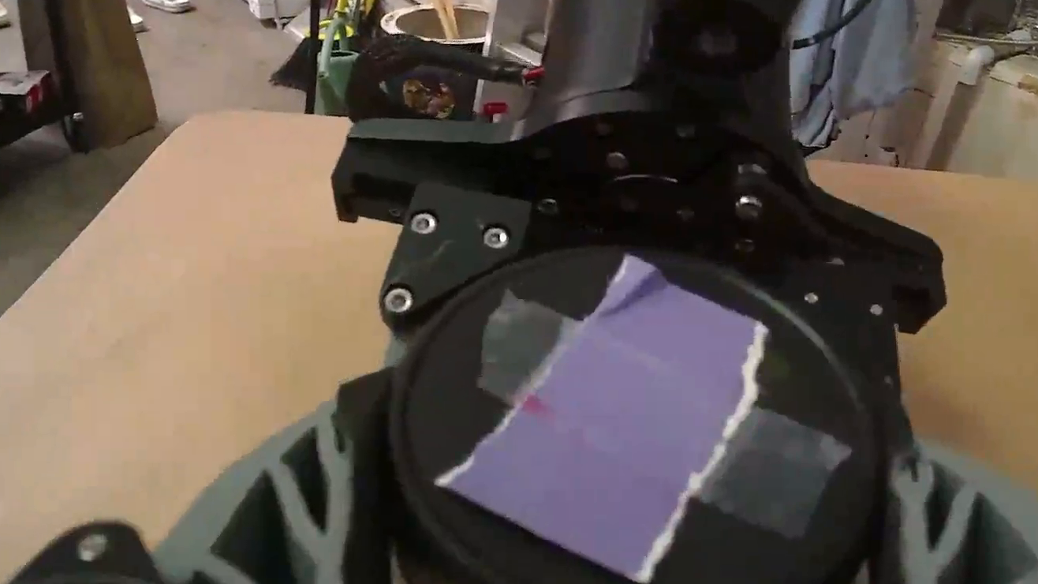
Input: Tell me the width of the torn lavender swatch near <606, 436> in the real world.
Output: 2.8 cm or so.
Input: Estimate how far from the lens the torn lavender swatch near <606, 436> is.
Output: Maybe 10.0 cm.
